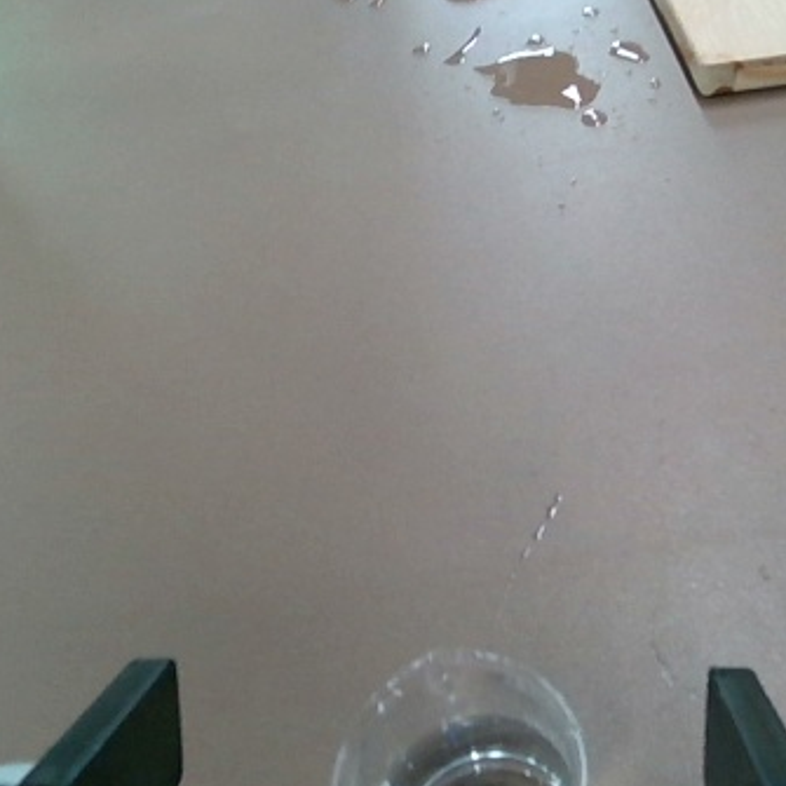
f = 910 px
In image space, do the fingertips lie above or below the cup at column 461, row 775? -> Above
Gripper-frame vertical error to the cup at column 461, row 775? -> Down by 5.0 cm
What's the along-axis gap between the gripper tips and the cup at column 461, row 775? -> 5.4 cm
